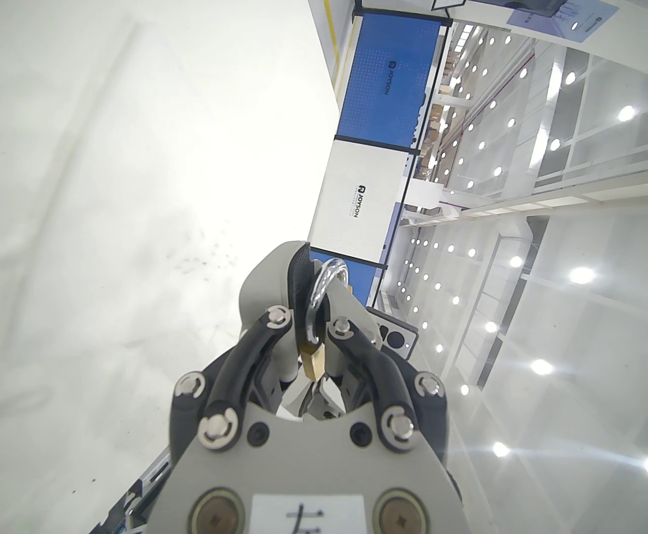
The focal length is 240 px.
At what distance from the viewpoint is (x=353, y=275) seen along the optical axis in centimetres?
295.5

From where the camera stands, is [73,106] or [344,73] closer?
[73,106]

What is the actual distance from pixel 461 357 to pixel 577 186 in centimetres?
599.8

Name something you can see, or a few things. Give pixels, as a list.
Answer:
- shackle (329, 280)

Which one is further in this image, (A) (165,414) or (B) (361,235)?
(B) (361,235)

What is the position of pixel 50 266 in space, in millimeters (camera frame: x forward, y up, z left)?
(121, 0, 142)

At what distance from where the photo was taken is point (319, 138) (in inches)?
20.16

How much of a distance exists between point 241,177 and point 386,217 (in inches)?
105.29

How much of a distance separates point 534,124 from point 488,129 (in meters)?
2.344

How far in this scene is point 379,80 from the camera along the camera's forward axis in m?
2.483

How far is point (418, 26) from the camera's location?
2.308 m

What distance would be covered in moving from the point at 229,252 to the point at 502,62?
12.035 m

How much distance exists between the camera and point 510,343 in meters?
6.626

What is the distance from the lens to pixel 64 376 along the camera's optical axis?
0.145 metres

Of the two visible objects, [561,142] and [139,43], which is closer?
[139,43]

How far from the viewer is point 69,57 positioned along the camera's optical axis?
0.096 m

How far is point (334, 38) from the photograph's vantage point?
2.127 meters

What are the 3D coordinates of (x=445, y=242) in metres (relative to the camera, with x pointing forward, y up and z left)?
(10.568, 1.072, -5.746)
